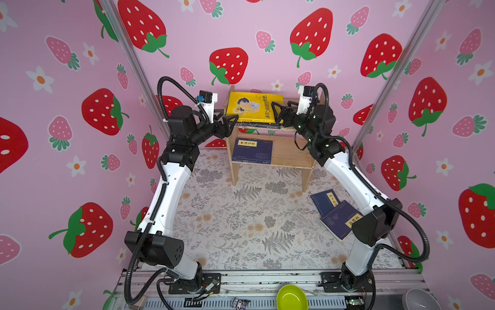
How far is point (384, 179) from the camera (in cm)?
98.7
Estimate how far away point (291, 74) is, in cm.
92.0
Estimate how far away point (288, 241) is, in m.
0.864
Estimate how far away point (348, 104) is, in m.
1.040
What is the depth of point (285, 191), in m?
1.036
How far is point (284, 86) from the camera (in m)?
0.966
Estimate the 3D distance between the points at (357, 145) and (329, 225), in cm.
63.5
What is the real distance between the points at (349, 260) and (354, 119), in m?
0.805
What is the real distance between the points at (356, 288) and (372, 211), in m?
0.418
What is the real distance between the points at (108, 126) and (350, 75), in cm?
108.7
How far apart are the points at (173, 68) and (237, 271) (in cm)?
96.3
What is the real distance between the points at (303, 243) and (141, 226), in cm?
67.9
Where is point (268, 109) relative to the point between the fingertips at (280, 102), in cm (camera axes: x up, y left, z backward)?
-2.4, 4.6, -0.6
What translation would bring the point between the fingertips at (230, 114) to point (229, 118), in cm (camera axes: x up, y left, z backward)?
-3.2, -0.7, 6.6
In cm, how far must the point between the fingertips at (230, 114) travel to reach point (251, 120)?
7.9
